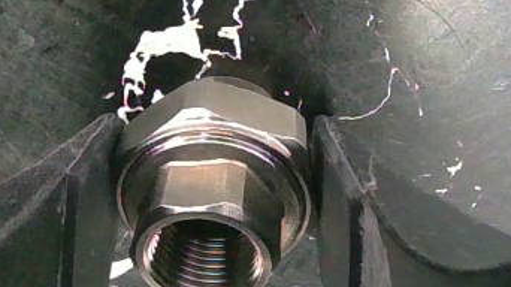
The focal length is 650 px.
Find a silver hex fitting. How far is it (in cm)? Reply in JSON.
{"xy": [211, 153], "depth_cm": 12.2}
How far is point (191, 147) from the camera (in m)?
0.12
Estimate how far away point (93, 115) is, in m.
0.15
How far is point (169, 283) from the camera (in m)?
0.13
